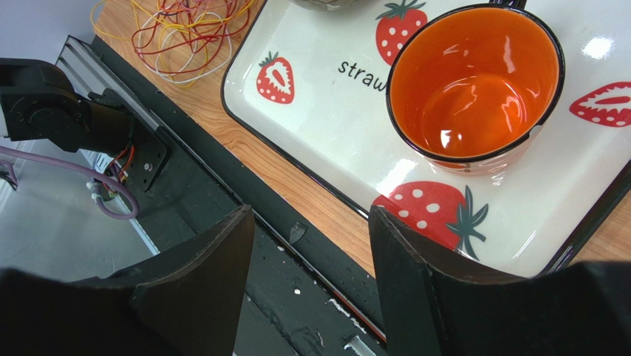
sensor-to-spot at (592, 208) distance (metres): 0.200
camera depth of the spot at (103, 228) (metres): 0.461
camera-to-spot at (413, 128) distance (metres): 0.236
viewer distance to the spot at (358, 70) (metres): 0.301
d(the spot at (49, 139), the spot at (408, 198)) (metres): 0.393
the spot at (49, 139) camera distance (metres): 0.358
point-to-point distance the spot at (103, 228)–the spot at (549, 336) (metres): 0.540
the spot at (549, 336) camera depth (metres): 0.040
